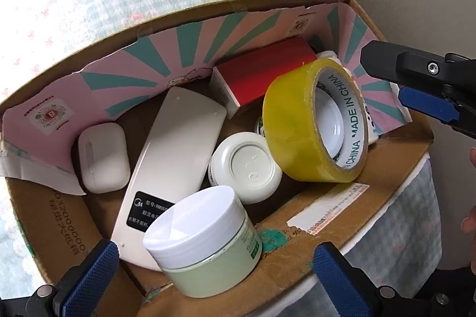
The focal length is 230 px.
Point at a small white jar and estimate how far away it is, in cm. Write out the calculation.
Pixel: (247, 168)
Edges: (216, 148), (278, 185)
Size in the image = sqrt((278 - 216)^2 + (185 - 148)^2) = 72 px
True size ≈ 5.4 cm
Distance = focal length * true size / size in the image = 230 * 5.4 / 72 = 17.2 cm
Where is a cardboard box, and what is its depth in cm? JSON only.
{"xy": [360, 225], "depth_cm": 12.0}
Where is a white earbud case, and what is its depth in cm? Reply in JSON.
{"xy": [102, 157], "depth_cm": 17.5}
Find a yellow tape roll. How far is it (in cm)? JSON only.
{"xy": [315, 123], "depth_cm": 13.0}
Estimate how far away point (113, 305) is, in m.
0.13
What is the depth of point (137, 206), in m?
0.17
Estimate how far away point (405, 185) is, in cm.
13.3
